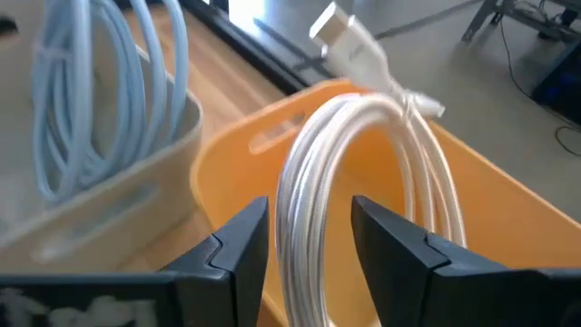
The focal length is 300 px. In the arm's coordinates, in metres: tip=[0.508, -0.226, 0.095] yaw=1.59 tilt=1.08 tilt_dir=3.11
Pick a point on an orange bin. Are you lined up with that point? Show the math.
Orange bin: at (481, 227)
Spot straight below the gripper: (317, 213)
Offset right in the picture ≈ 0.117 m
Offset up in the picture ≈ 0.034 m (as if seen from straight overhead; perspective puts the point's pixel below the landing spot)
Picture right, in the arm's axes = (cos(yaw), sin(yaw)) = (cos(1.59), sin(1.59)) = (-0.019, 1.000)
Picture up, in the arm's axes = (-sin(yaw), cos(yaw)) = (-1.000, -0.019)
Move = offset right * picture right + offset up * picture up = 0.117 * (-0.019, 1.000) + 0.034 * (-1.000, -0.019) = (-0.036, 0.116) m
Goal = tip + move = (0.508, -0.226) + (-0.036, 0.116) = (0.472, -0.110) m
Length of the move = sqrt((-0.036)^2 + 0.116^2) = 0.121 m
Lined up (within 0.02 m)? 0.121 >= 0.02, so no
